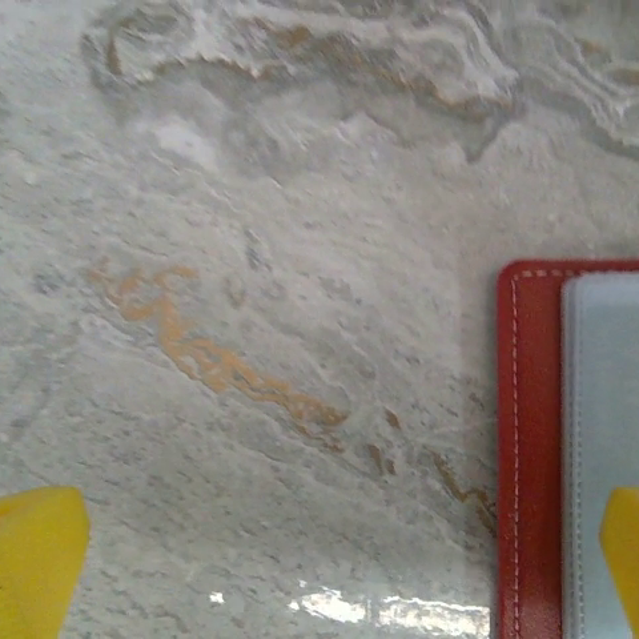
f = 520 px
My fingers need to get to the red card holder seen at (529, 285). Left or right, up or down, forward or back, by how much each?
A: 4 centimeters to the left, then 3 centimeters down, then 4 centimeters forward
B: 4 centimeters to the left, then 3 centimeters up, then 4 centimeters forward
C: 4 centimeters to the right, then 3 centimeters down, then 4 centimeters forward
D: 4 centimeters to the right, then 3 centimeters up, then 4 centimeters forward
Answer:
D
